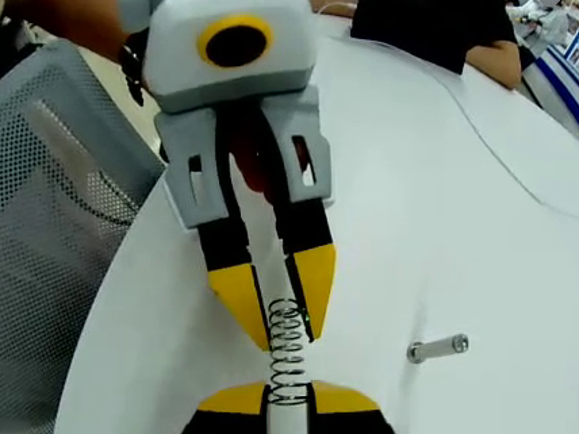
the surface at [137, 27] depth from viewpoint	9.0 cm.
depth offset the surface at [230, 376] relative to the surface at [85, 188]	-5.1 cm.
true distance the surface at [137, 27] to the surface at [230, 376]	20.3 cm.
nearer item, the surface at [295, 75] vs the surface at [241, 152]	The surface at [295, 75].
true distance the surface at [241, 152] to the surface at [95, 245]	17.8 cm.
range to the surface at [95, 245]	22.6 cm.
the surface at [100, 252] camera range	23.2 cm.
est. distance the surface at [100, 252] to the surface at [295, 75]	23.6 cm.
